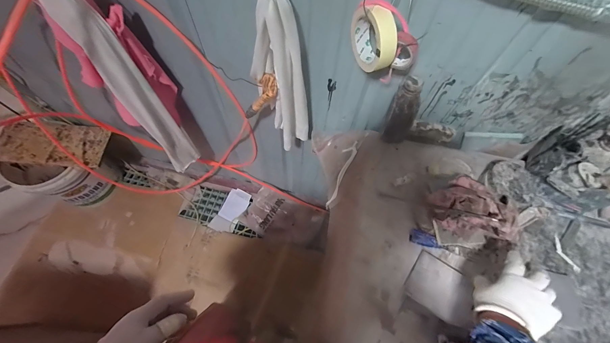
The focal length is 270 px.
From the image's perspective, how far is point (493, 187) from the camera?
1.919ft

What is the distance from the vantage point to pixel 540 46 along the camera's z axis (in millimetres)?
475

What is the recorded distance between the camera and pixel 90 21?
0.54 metres

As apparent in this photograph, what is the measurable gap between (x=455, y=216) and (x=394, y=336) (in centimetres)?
26.9

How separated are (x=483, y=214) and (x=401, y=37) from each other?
0.39 metres

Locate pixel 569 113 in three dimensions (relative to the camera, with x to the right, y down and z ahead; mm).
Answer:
(560, -123, 568)

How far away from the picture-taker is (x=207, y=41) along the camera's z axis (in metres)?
0.65

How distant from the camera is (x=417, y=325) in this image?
51.9 cm

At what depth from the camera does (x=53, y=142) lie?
42.45 inches

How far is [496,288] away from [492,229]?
17.0cm

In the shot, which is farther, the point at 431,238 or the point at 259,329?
the point at 259,329

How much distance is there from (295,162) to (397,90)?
22.60 inches

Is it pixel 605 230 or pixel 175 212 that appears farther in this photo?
pixel 175 212

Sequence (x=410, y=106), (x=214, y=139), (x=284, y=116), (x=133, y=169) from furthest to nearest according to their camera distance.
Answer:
(x=133, y=169) → (x=214, y=139) → (x=284, y=116) → (x=410, y=106)

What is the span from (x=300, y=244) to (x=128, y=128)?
96.2 centimetres

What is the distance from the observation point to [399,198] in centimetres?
63.2

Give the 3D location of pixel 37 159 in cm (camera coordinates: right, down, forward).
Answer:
(-110.7, -5.1, 111.3)

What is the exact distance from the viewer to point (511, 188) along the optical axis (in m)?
0.58

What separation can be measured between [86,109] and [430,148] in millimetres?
1222

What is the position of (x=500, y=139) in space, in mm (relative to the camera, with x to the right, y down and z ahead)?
(481, -79, 662)

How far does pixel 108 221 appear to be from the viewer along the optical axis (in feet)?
4.27

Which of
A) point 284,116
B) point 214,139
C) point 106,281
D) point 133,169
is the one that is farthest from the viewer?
point 133,169

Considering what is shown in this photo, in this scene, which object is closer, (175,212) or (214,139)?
(214,139)
